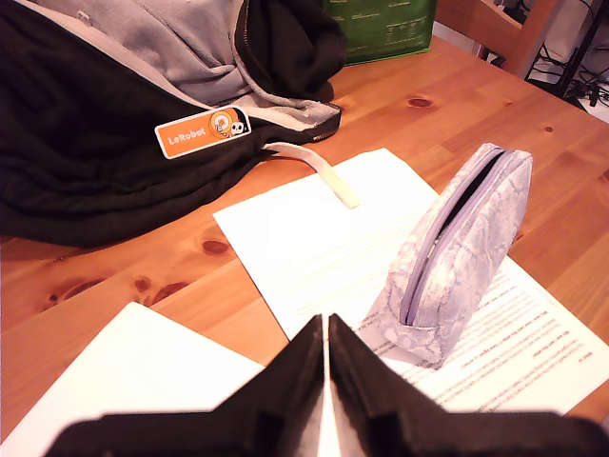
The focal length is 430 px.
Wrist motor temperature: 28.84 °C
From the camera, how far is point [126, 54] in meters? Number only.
0.411
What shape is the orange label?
A rounded rectangle
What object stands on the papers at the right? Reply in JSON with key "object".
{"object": "zippered pouch"}
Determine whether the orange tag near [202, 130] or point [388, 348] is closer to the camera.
point [388, 348]
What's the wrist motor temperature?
28.84 °C
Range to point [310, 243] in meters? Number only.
0.391
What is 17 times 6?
102
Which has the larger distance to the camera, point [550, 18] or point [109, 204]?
point [550, 18]
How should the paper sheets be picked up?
Lift a sheet gently by its edge so it doesn't crease or tear.
